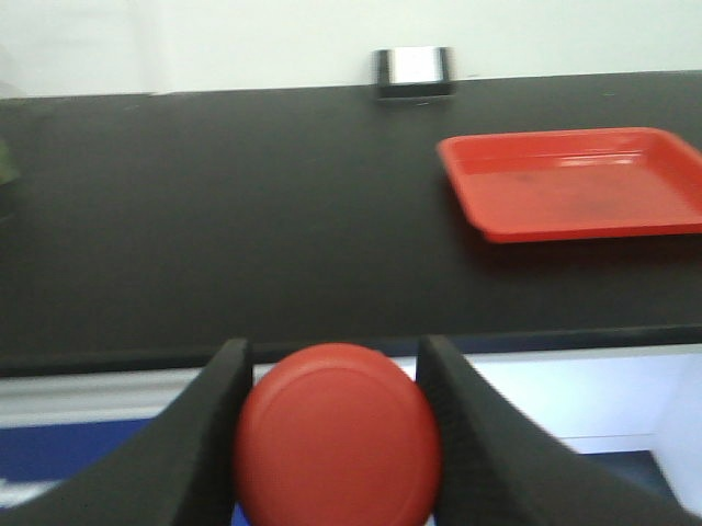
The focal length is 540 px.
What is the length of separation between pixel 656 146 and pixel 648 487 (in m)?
0.799

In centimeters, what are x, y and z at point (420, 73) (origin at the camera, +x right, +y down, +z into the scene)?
(15.5, -31.5, 104.2)

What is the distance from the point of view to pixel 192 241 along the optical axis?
2.138 ft

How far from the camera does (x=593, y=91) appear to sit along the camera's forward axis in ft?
3.385

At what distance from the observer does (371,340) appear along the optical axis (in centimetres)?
49.7

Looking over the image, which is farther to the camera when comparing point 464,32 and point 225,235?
point 464,32

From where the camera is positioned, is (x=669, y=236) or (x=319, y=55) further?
(x=319, y=55)

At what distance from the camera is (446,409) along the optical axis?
0.094m

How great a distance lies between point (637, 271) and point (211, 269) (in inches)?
17.87

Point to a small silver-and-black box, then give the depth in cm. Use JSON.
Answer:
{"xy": [414, 71], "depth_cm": 104.3}

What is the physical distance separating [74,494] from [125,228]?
664 mm

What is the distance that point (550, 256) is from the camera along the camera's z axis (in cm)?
59.5

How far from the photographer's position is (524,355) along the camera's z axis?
503 millimetres

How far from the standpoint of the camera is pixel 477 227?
59.5 cm

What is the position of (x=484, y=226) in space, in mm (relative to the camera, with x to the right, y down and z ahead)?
(158, -13, 592)

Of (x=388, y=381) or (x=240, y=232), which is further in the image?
(x=240, y=232)

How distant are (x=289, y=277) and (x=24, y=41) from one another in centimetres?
86.8

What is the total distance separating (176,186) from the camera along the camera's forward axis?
0.773 meters
